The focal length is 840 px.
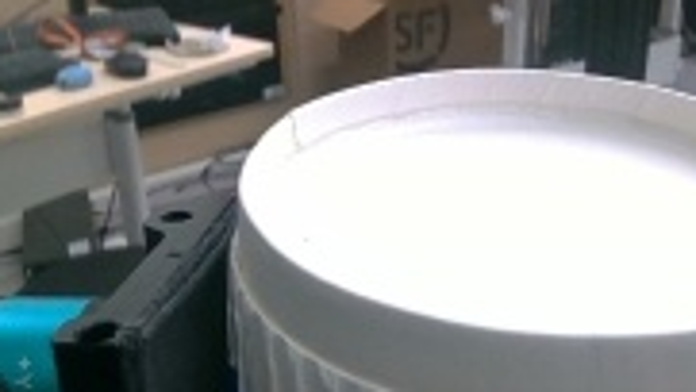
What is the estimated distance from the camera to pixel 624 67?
1.377m

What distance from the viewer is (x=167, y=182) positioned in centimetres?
270.6

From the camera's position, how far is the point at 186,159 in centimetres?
279.0

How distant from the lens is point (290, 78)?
2927mm

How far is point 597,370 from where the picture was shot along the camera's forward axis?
6.4cm

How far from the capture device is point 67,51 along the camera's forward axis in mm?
1631

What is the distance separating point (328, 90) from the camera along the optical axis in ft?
9.944

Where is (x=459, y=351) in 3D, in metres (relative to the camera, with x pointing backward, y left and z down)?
(-0.067, -0.009, 0.013)

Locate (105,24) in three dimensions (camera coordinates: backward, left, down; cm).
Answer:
(-175.0, 47.9, -34.2)

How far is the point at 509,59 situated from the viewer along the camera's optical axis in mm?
2290

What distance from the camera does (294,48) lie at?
2893mm
